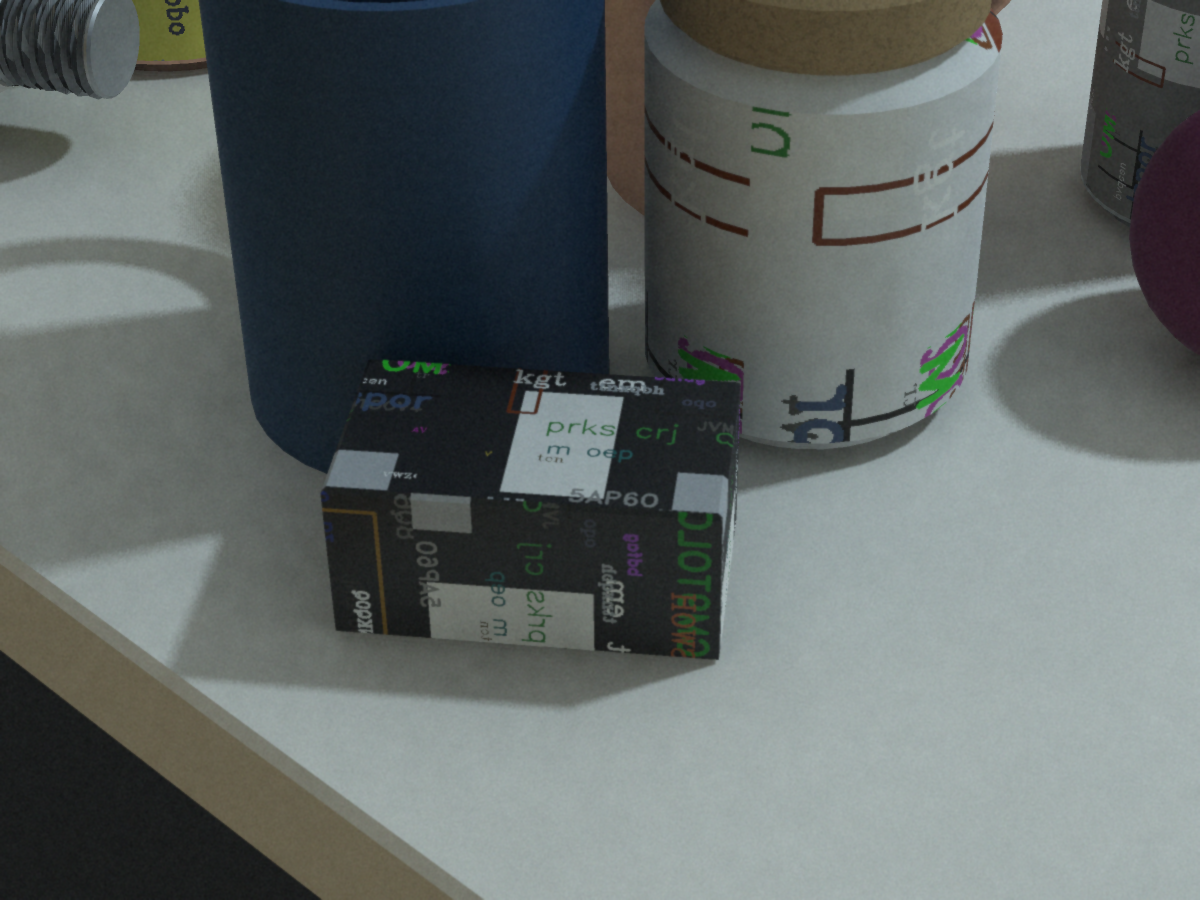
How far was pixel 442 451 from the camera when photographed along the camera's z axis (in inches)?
15.13

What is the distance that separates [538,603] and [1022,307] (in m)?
0.14

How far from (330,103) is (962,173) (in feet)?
0.37

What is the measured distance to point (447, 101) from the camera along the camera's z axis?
1.246 feet

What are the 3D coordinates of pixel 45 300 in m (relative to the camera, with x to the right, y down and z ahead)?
(-0.118, -0.032, 0.481)

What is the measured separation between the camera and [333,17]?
370 mm

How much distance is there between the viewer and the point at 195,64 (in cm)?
55.8

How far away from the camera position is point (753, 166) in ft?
1.30

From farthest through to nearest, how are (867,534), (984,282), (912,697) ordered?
(984,282)
(867,534)
(912,697)

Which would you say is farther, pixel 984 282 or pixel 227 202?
pixel 984 282

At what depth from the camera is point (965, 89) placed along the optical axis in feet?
1.29

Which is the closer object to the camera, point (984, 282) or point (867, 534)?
point (867, 534)

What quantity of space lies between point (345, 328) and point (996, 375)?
0.440 feet

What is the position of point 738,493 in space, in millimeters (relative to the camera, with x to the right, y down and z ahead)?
(26, 8, 426)

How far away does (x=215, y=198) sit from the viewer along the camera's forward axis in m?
0.51

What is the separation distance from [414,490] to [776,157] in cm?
8.5

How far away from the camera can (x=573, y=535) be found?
375 mm

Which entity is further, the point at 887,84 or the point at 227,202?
the point at 227,202

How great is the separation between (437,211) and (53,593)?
9.8cm

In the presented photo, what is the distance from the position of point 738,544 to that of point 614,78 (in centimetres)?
13.0

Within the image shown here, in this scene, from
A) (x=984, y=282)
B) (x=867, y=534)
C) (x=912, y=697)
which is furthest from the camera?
(x=984, y=282)

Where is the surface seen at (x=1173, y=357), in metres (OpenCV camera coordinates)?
(0.116, -0.019, 0.459)

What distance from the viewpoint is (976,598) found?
401mm
